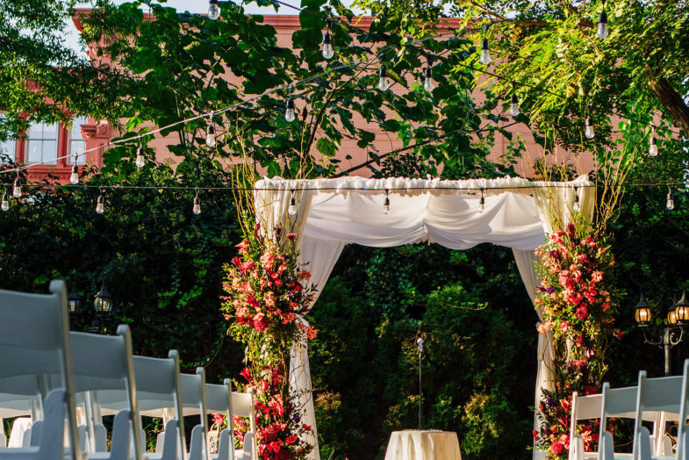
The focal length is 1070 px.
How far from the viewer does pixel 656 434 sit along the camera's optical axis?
5085 mm

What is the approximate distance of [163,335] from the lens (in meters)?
11.0

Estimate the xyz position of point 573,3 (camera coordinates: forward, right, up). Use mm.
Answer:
(8841, 1909, 1887)

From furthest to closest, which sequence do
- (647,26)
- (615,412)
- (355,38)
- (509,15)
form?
(355,38), (509,15), (647,26), (615,412)

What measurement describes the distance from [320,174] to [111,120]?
365 cm

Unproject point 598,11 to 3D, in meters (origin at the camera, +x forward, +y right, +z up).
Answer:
(7.82, 1.87, 1.61)

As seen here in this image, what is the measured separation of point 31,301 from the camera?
2.40 meters

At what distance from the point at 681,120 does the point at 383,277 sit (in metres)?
3.82

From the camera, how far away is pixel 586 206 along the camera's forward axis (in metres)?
8.47

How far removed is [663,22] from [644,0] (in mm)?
273

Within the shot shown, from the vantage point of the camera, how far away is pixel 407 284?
36.4 feet

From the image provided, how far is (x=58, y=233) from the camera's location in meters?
11.0

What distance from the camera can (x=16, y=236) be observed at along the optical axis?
11.0 m

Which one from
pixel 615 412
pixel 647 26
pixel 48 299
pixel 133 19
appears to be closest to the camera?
pixel 48 299

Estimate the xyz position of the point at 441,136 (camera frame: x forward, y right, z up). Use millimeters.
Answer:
(14835, 1350, 1296)

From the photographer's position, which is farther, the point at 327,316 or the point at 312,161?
the point at 312,161

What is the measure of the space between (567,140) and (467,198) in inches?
77.1

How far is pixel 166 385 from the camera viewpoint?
401 centimetres

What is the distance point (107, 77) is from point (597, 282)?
5325 millimetres

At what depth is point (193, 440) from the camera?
4.76 metres

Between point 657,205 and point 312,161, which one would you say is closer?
point 657,205

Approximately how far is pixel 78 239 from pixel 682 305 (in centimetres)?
597
